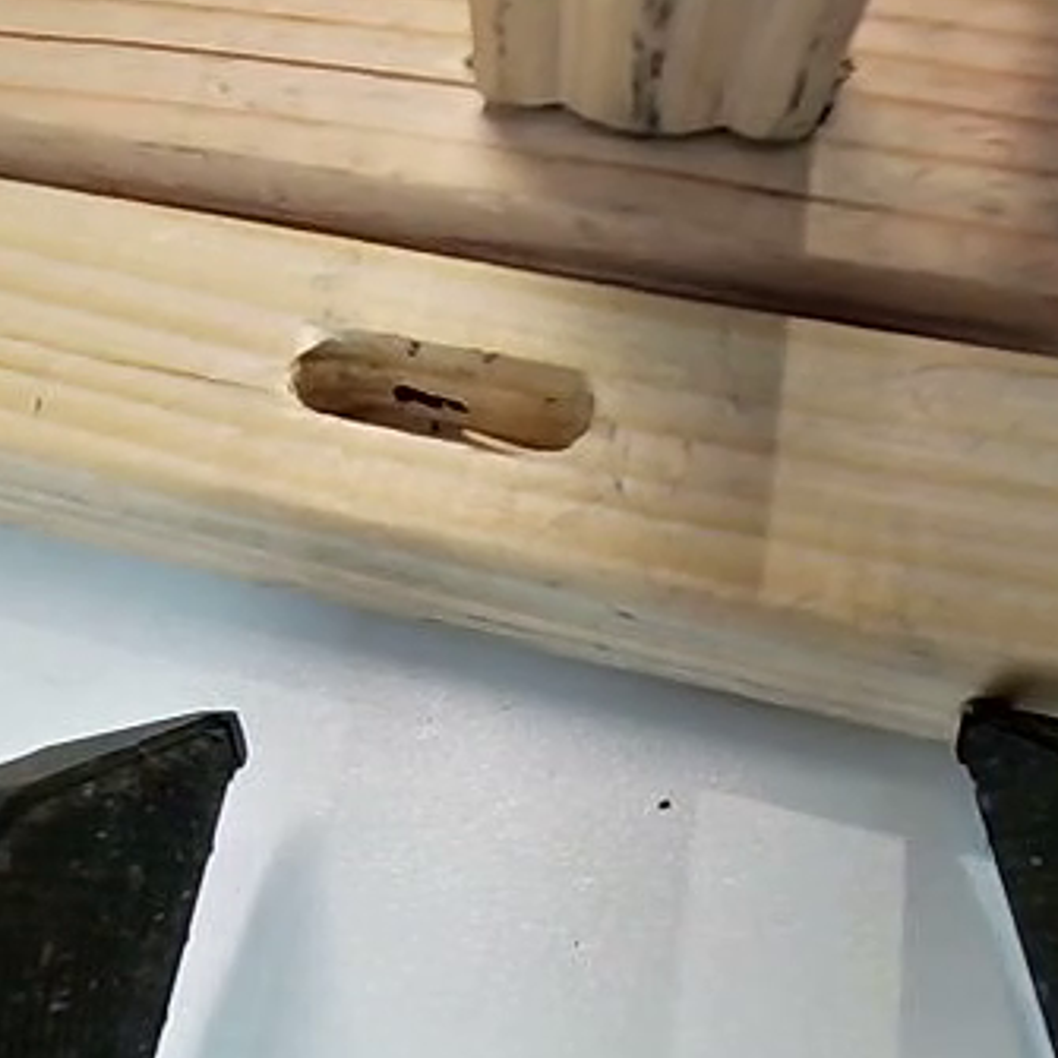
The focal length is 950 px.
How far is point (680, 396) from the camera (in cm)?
9.3
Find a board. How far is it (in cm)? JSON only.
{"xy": [863, 525], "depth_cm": 8.7}
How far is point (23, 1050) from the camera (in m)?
0.064
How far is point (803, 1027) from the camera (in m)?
0.098
